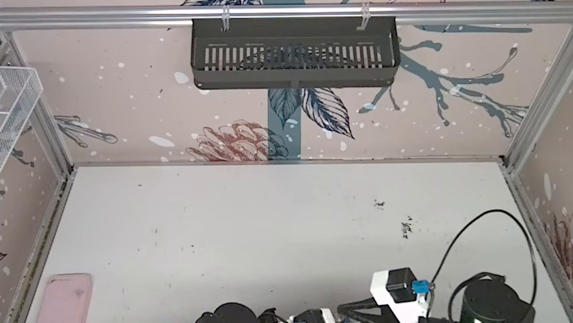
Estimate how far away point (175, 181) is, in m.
1.23
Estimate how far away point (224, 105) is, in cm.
117.5
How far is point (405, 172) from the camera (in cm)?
127.6
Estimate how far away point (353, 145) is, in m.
1.26
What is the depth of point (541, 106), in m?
1.12
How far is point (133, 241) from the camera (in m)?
1.10
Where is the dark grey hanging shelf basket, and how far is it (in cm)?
(226, 52), 97.3 cm
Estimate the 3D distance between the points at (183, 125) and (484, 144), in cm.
79.4
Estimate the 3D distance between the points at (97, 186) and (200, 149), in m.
0.28
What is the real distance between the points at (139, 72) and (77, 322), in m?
0.57
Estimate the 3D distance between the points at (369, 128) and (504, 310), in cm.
78.4
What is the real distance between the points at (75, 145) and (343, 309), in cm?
92.1
